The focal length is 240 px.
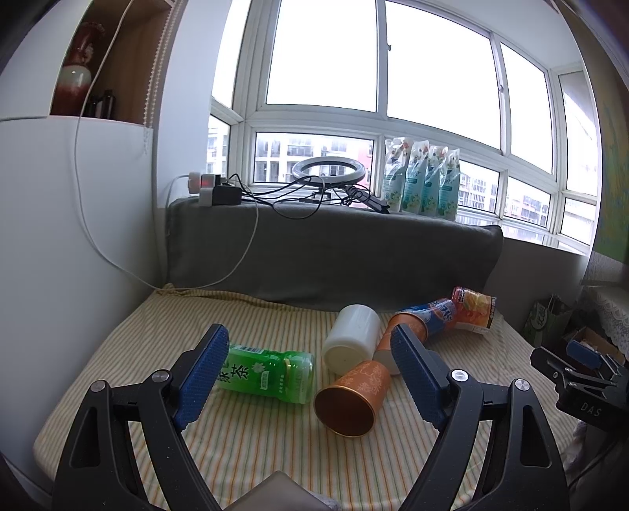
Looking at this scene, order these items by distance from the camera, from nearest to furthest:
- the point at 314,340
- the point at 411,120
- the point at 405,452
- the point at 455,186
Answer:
1. the point at 405,452
2. the point at 314,340
3. the point at 455,186
4. the point at 411,120

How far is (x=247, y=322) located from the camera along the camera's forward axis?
0.424 m

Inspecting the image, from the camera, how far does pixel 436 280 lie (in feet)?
1.730

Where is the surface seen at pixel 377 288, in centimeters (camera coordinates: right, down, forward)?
(15.1, 6.0, 53.2)

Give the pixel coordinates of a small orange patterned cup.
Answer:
[351,395]

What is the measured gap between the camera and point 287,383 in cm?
24.3

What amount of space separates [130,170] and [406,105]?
1.347 m

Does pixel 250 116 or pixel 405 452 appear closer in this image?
pixel 405 452

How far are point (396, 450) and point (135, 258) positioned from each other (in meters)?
0.592

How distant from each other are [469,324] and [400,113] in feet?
3.973

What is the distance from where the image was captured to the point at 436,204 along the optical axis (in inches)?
25.95

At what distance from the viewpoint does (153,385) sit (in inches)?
2.52

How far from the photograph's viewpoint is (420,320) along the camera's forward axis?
0.348 metres

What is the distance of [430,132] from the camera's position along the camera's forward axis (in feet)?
3.627

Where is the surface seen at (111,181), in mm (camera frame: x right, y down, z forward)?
(-388, -158, 334)

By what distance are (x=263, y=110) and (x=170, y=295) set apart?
1.053 meters

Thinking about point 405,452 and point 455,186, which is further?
point 455,186

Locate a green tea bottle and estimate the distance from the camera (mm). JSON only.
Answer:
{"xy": [267, 374], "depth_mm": 250}

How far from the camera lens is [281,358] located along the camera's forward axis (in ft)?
0.865
